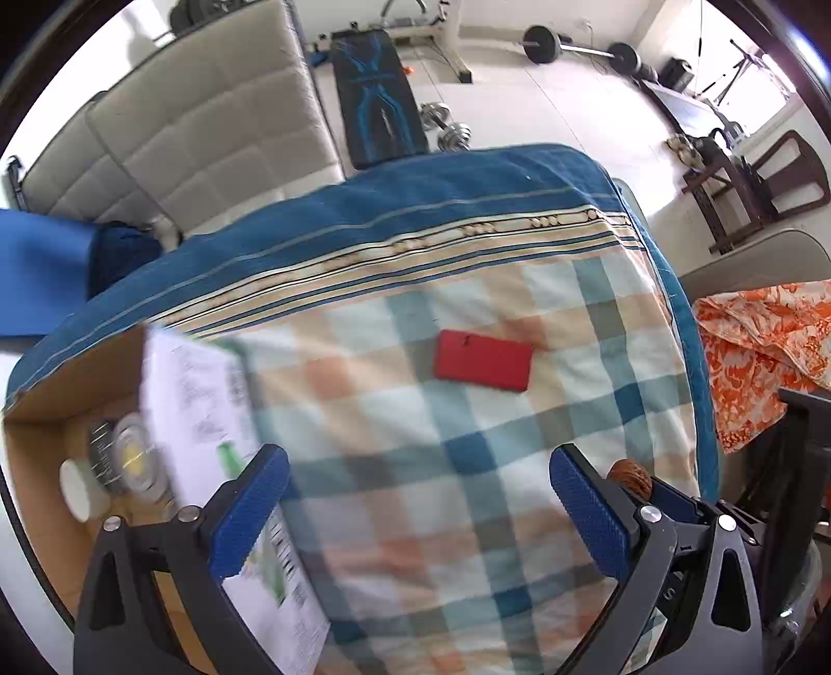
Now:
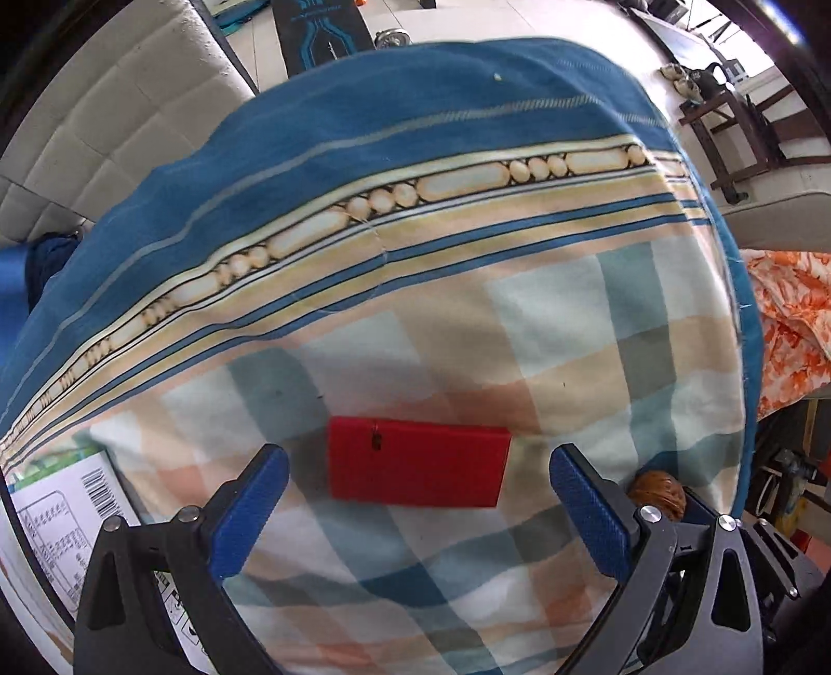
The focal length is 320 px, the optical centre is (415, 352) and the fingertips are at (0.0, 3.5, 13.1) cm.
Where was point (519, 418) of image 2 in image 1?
[537, 338]
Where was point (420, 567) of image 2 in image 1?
[481, 434]
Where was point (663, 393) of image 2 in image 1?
[619, 340]
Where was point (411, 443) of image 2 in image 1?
[483, 345]
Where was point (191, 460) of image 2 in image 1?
[338, 354]
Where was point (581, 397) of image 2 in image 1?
[569, 330]
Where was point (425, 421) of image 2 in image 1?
[491, 336]
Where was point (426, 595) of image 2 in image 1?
[482, 464]
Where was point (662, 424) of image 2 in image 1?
[623, 363]
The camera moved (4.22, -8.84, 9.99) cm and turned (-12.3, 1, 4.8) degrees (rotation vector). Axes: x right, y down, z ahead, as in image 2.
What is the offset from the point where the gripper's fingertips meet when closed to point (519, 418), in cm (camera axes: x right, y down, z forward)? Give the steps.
Match in image 1: (537, 338)
Lens distortion: small
With the camera's turn undone = (537, 338) rotated by (12.3, -1, -4.8) degrees = (530, 257)
Shift in y = 257 − 418 = -161 px
Pixels from centre = 257 − 352 = -95 px
Depth = (focal length × move down − pixels from centre × move ahead) ÷ shift = (320 × (-8.84) − (-95) × 9.99) ÷ (-161) = (-2828.8 − (-949.05)) ÷ (-161) = -1879.75 ÷ (-161) = 11.7 cm
Right of the camera ≈ 4.0 cm
Down from the camera ≈ 2.5 cm
From the fingertips = (right, down, depth) − fingertips = (4.0, 2.5, 11.7) − (0.0, 3.5, 13.1) = (4.0, -1.0, -1.4) cm
Would closing now pinch that exact spot? maybe
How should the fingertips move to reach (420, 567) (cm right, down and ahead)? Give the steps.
Match in image 1: (481, 434)
Lens distortion: too large to triangulate
Estimated depth ≈ 12.2 cm
Right of the camera ≈ 0.2 cm
Down from the camera ≈ 9.8 cm
From the fingertips = (right, down, depth) − fingertips = (0.2, 9.8, 12.2) − (0.0, 3.5, 13.1) = (0.2, 6.3, -0.9) cm
Would closing now pinch that exact spot? no
